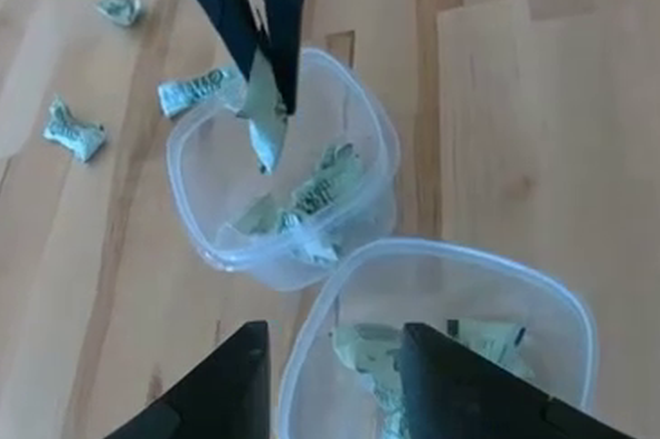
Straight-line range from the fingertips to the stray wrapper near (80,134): 285 mm.
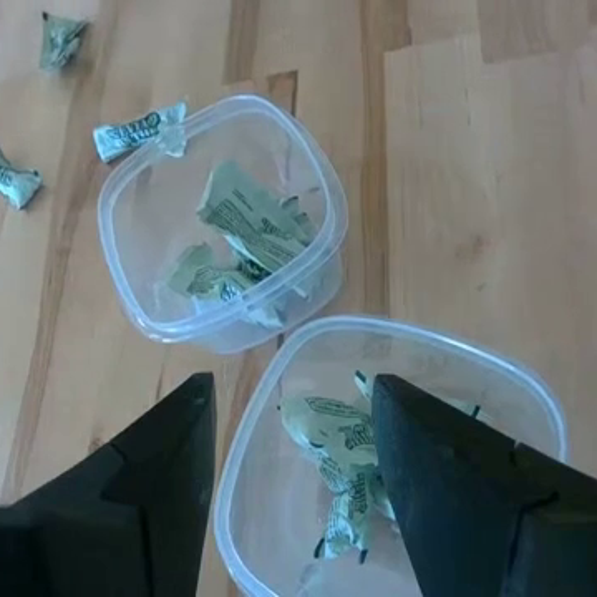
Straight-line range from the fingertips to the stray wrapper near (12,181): 261 mm.
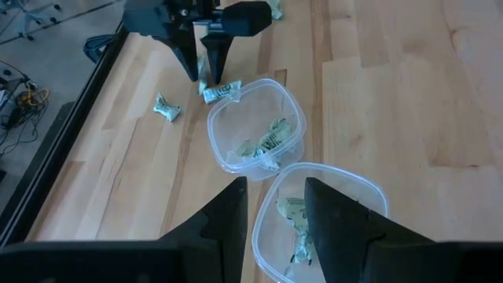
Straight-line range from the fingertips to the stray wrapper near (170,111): 280 mm.
